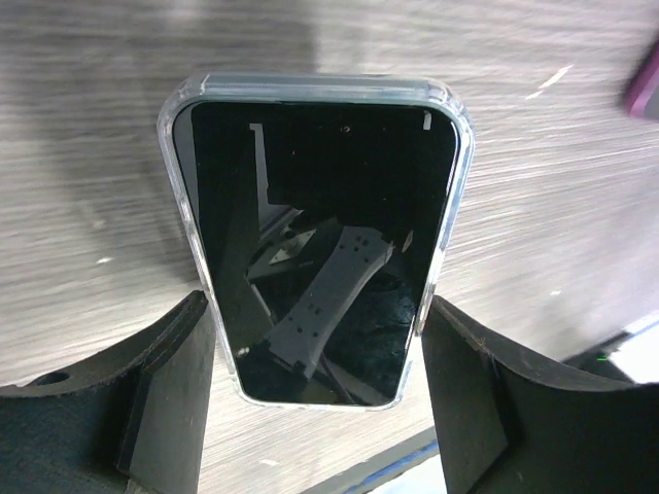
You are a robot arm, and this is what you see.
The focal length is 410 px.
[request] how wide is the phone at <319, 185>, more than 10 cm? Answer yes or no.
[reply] No.
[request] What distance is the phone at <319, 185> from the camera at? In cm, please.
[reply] 10.5
